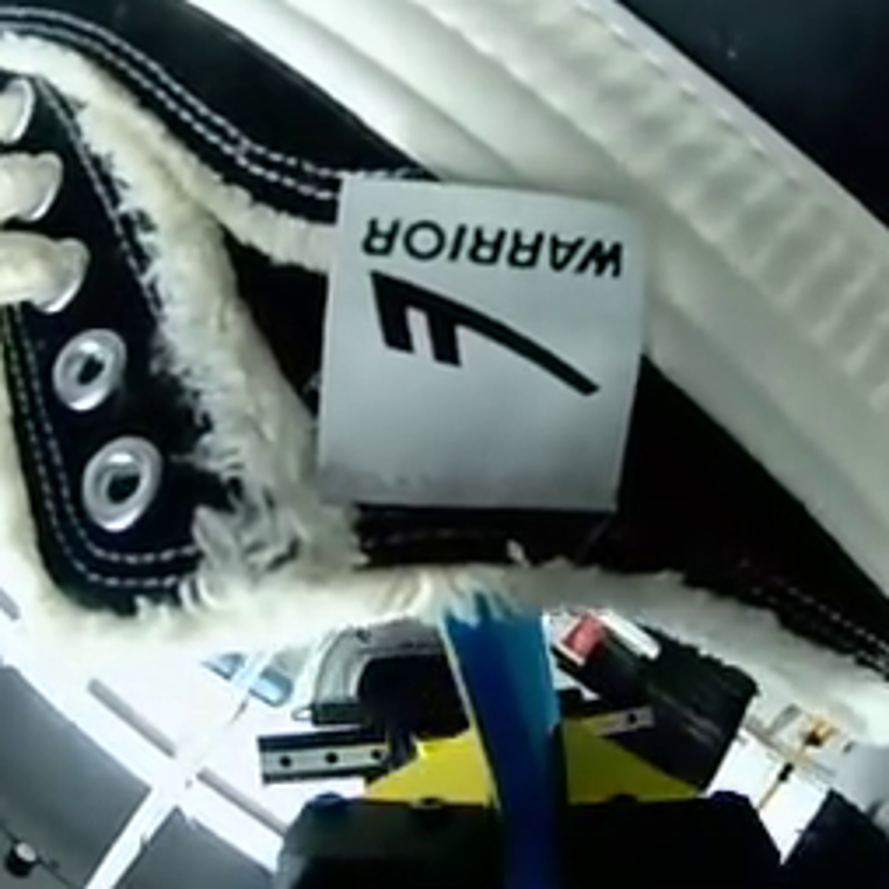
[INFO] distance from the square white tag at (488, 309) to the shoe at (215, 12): 57mm
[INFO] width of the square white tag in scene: 36mm
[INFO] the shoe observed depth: 80mm
